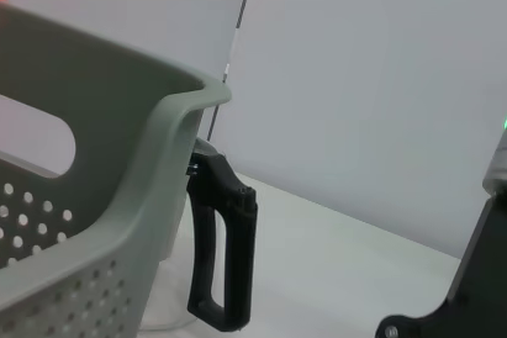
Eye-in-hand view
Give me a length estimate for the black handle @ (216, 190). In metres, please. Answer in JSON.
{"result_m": 0.111}
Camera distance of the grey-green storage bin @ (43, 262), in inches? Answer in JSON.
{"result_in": 7.0}
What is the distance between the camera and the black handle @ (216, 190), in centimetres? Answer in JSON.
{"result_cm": 45.4}
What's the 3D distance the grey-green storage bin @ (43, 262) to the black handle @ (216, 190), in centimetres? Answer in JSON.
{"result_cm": 27.6}
